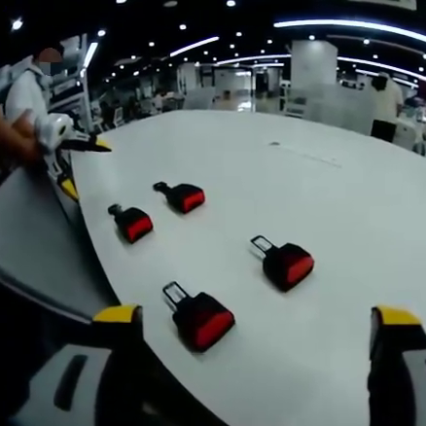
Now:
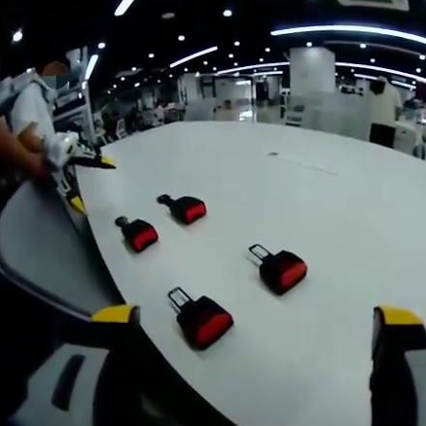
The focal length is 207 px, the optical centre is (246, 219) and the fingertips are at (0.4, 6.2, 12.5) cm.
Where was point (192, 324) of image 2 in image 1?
[189, 323]
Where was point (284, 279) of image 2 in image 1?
[290, 274]
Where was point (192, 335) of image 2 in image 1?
[189, 335]
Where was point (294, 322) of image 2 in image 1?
[299, 321]
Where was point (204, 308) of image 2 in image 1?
[203, 306]
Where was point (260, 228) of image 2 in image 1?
[262, 218]
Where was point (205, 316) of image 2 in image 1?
[205, 315]
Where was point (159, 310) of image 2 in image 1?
[155, 308]
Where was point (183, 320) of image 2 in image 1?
[179, 318]
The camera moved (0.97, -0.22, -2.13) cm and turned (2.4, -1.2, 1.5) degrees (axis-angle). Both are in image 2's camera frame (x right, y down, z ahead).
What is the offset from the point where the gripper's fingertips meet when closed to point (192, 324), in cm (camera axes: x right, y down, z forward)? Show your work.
In image 1: (189, 323)
Lens distortion: too large to triangulate
Depth: about 19.0 cm
Right of the camera: about -5.7 cm
Down from the camera: about 11.0 cm
Offset = (right, down, depth) - fingertips = (-5.7, 11.0, 19.0) - (0.4, 6.2, 12.5) = (-6.1, 4.8, 6.5) cm
Is that point where the fingertips would close? no
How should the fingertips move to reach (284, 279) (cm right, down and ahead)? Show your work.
In image 1: (290, 274)
Lens distortion: small
Without the rotation = (290, 274) rotated by (-2.4, 1.2, -1.5) degrees = (297, 282)
Parallax in x = 297 - 284 = 13 px
Pixels from centre = 297 - 246 = 51 px
Depth = (focal length * move right - pixels from centre * move ahead) / parallax = (207 * 0.97 - 51 * (-2.13)) / 13 = (200.79 - (-108.63)) / 13 = 309.42 / 13 = 23.8 cm
Right of the camera: about 4.5 cm
Down from the camera: about 7.2 cm
Offset = (right, down, depth) - fingertips = (4.5, 7.2, 23.8) - (0.4, 6.2, 12.5) = (4.1, 1.0, 11.3) cm
Is that point where the fingertips would close? no
